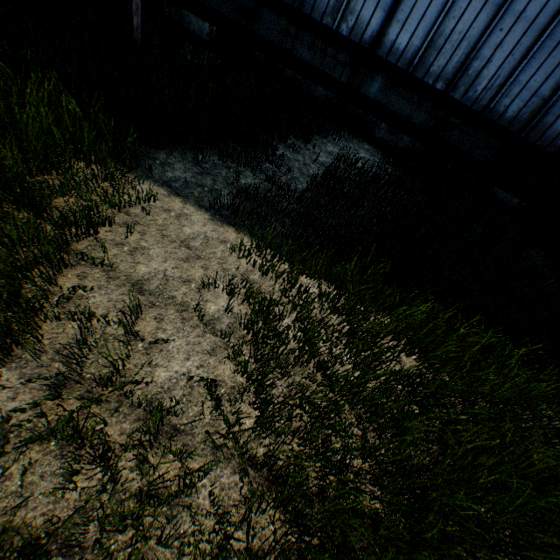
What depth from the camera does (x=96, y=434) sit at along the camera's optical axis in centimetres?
209

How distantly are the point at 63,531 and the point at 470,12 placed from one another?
13.9 meters

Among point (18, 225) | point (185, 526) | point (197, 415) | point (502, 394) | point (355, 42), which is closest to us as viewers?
point (185, 526)

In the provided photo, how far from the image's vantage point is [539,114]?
9.03 m

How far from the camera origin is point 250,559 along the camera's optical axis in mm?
2037

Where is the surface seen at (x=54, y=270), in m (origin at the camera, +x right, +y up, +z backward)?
(-2.43, 0.10, -3.02)

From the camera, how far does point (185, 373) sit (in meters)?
2.96

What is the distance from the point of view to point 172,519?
2.18 m

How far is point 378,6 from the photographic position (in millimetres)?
8891

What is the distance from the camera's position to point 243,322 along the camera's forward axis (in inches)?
134

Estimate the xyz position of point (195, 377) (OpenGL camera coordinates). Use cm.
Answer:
(-89, -103, -297)

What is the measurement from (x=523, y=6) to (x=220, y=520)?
13.8 m

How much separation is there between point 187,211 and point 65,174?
165 centimetres

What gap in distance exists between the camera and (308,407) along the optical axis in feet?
9.63

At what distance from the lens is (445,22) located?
8.68m

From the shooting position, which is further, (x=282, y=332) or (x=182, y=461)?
(x=282, y=332)

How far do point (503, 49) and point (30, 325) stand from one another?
13.4 meters

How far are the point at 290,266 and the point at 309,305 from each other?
67cm

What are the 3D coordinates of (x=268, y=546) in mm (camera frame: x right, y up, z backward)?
(-98, -2217, -2330)

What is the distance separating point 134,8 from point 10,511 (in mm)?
9410

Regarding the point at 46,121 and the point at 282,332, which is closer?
the point at 282,332

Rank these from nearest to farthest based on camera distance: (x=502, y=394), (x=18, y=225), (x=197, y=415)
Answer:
1. (x=197, y=415)
2. (x=18, y=225)
3. (x=502, y=394)
